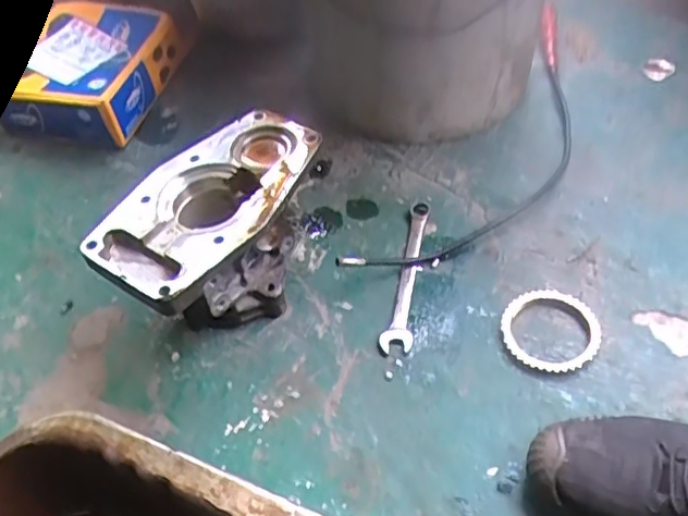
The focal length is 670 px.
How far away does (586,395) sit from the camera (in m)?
0.517

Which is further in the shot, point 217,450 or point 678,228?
point 678,228

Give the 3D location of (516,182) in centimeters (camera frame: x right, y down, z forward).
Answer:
(16.8, -7.4, 65.1)

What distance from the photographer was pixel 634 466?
427 millimetres

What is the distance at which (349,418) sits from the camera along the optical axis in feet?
1.704

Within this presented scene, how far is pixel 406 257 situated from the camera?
61.1 cm

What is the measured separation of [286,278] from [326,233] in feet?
0.194

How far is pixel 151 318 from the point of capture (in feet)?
1.913

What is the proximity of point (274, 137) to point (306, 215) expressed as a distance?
0.118 metres

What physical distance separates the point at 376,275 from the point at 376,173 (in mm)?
134

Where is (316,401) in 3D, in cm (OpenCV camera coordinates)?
(-2.2, 11.5, 53.4)

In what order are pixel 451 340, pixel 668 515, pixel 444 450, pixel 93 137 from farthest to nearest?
pixel 93 137 > pixel 451 340 > pixel 444 450 > pixel 668 515

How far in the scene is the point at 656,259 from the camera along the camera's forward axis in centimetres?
58.5

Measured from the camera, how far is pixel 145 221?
0.509m

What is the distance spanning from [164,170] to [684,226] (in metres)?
0.454

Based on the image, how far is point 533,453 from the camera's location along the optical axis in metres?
0.459

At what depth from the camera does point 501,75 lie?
0.657 m

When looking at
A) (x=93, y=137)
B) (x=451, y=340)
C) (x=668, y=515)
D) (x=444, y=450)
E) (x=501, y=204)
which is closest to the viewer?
(x=668, y=515)

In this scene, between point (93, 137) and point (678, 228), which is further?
point (93, 137)

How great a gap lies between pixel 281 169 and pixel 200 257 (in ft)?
0.333

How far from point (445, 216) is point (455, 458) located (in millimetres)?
232

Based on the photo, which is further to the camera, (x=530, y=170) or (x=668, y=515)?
(x=530, y=170)

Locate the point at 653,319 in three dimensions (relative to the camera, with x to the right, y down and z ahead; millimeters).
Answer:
(256, 51, 551)
